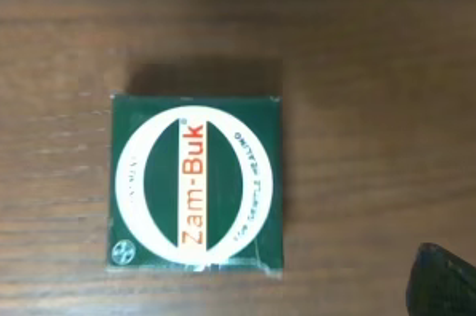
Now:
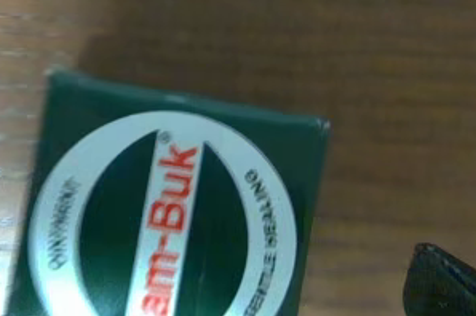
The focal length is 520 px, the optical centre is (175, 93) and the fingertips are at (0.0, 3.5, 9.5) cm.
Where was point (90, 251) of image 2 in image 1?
[151, 195]
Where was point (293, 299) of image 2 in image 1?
[275, 205]
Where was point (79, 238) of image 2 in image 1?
[143, 188]
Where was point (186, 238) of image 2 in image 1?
[206, 177]
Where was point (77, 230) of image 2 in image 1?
[142, 184]
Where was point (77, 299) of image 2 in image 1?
[149, 224]
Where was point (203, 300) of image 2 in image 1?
[222, 213]
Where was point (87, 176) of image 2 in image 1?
[142, 151]
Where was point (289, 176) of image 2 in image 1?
[260, 132]
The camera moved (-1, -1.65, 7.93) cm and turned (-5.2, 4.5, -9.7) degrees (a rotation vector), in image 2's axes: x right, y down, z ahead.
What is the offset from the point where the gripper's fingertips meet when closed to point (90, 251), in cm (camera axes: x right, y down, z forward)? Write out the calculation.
In image 1: (151, 195)
Lens distortion: small
Without the rotation = (151, 195) rotated by (5.2, -4.5, 9.7) degrees = (98, 139)
Parallax in y = 139 − 251 = -112 px
Pixels from centre = 139 − 93 = 46 px
Depth = (focal length × move down − pixels from centre × move ahead) ÷ parallax = (520 × (-1.65) − 46 × 7.93) ÷ (-112) = (-858 − 364.78) ÷ (-112) = -1222.78 ÷ (-112) = 10.9 cm
Right of the camera = (x − centre x) × depth ÷ focal length = (90 − 175) × 10.9 ÷ 520 = -1.8 cm
Down from the camera = (y − centre y) × depth ÷ focal length = (251 − 93) × 10.9 ÷ 520 = 3.3 cm
From the fingertips = (right, down, depth) − fingertips = (-1.8, 3.3, 10.9) − (0.0, 3.5, 9.5) = (-1.8, -0.2, 1.4) cm
Between the fingers? maybe
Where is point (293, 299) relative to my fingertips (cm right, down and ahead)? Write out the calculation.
In image 1: (275, 205)
Lens distortion: small
Without the rotation = (275, 205) rotated by (5.2, -4.5, 9.7) degrees = (216, 167)
Parallax in y = 167 − 299 = -132 px
Pixels from centre = 167 − 93 = 74 px
Depth = (focal length × move down − pixels from centre × move ahead) ÷ parallax = (520 × (-1.65) − 74 × 7.93) ÷ (-132) = (-858 − 586.82) ÷ (-132) = -1444.82 ÷ (-132) = 10.9 cm
Right of the camera = (x − centre x) × depth ÷ focal length = (293 − 175) × 10.9 ÷ 520 = 2.5 cm
Down from the camera = (y − centre y) × depth ÷ focal length = (299 − 93) × 10.9 ÷ 520 = 4.3 cm
From the fingertips = (right, down, depth) − fingertips = (2.5, 4.3, 10.9) − (0.0, 3.5, 9.5) = (2.5, 0.8, 1.4) cm
Between the fingers? maybe
